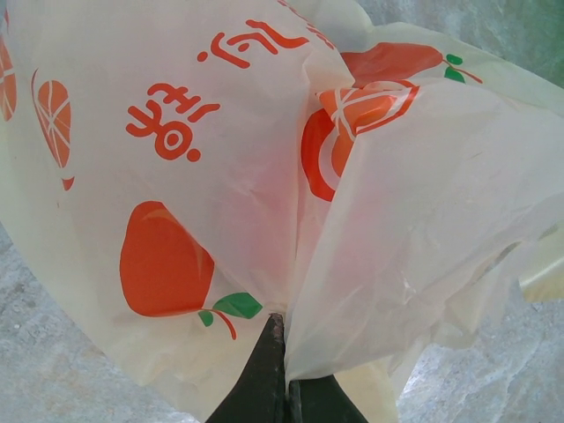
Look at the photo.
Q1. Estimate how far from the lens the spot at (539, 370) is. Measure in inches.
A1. Approximately 11.2 in.

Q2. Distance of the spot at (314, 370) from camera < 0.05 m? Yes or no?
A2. No.

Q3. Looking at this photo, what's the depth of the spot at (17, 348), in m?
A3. Approximately 0.231 m.

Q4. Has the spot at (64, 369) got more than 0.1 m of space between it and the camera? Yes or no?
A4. Yes.

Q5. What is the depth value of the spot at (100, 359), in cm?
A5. Approximately 23.7 cm.

